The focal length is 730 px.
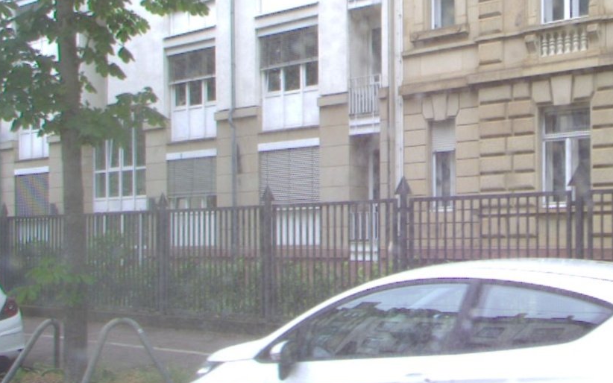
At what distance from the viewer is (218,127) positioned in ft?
70.6

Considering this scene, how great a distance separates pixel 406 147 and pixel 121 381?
1073cm

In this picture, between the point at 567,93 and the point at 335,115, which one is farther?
the point at 335,115

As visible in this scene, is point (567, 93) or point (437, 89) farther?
point (437, 89)

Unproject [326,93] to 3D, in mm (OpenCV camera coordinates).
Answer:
(565, -2331, 18703)

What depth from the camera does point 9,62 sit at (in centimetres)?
779

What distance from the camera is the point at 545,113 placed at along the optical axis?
14.8 metres

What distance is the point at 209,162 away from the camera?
71.3 feet

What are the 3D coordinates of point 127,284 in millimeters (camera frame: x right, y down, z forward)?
(-3248, 1687, 14503)

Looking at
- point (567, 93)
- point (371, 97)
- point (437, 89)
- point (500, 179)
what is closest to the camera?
point (567, 93)

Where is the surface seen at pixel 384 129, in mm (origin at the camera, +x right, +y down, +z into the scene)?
(1888, -1417, 17494)

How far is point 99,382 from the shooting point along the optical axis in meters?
7.44

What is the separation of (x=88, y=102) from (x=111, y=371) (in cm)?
262

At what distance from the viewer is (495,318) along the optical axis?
3.91 meters

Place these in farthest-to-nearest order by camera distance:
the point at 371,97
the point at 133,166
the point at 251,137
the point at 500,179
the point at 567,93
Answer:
the point at 133,166 > the point at 251,137 > the point at 371,97 > the point at 500,179 > the point at 567,93

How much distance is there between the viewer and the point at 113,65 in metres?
7.61

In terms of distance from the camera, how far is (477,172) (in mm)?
15740

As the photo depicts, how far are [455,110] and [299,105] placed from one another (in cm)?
489

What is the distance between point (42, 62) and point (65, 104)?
0.48 metres

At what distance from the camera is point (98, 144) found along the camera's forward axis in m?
7.60

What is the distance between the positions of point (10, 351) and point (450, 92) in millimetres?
10438

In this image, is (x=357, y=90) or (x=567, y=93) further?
(x=357, y=90)

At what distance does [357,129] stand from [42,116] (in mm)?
11309
